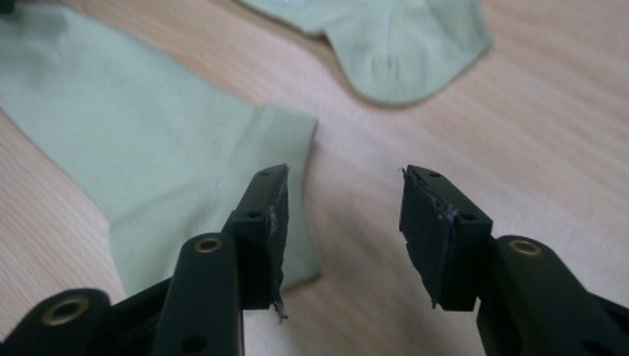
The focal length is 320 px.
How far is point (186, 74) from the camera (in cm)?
16.0
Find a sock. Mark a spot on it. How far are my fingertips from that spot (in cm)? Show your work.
Where the fingertips would meet: pixel (339, 196), depth ≈ 11.2 cm
Sock: pixel (160, 144), depth ≈ 14.6 cm
Ahead = object depth - fingertip depth = 14.6 - 11.2 = 3.4 cm
Right of the fingertips ≈ -7.8 cm
Down from the fingertips ≈ -2.2 cm
Straight-line distance = √(ahead² + right² + down²) = √(3.4² + (-7.8)² + (-2.2)²) = 8.8 cm
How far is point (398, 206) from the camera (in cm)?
13.0
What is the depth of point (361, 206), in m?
0.131
